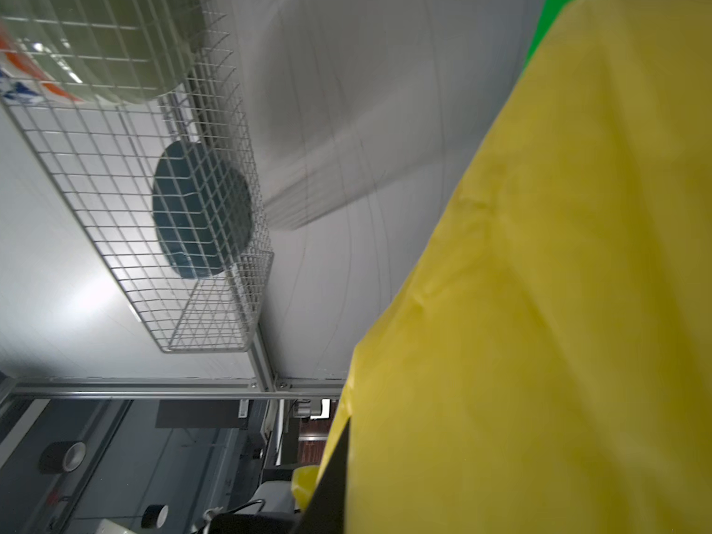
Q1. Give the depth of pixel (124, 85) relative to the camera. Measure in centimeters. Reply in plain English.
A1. The z-distance from the camera to pixel (124, 85) is 18.9 cm.

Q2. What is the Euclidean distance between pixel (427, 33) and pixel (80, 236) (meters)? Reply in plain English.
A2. Pixel (427, 33) and pixel (80, 236) are 0.512 m apart.

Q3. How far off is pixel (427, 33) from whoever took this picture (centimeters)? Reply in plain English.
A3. From the viewpoint of this photo, pixel (427, 33) is 29.3 cm away.

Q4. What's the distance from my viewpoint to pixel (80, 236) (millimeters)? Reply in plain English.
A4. The depth of pixel (80, 236) is 462 mm.

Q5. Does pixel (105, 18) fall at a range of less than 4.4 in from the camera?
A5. nope

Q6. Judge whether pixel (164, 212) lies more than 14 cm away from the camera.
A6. yep

